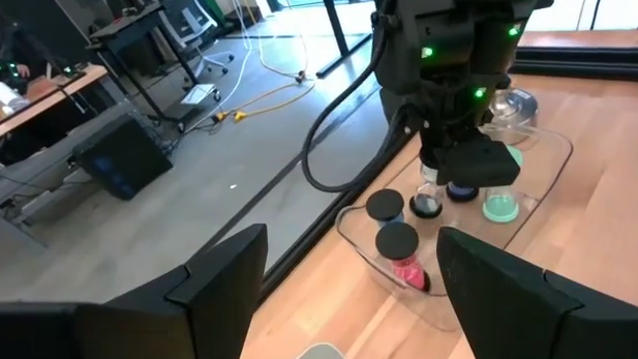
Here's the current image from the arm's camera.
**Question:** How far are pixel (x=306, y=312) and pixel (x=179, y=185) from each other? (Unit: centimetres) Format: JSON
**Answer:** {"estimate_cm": 226.3}

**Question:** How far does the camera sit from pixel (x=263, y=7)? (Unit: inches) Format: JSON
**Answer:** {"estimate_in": 185.4}

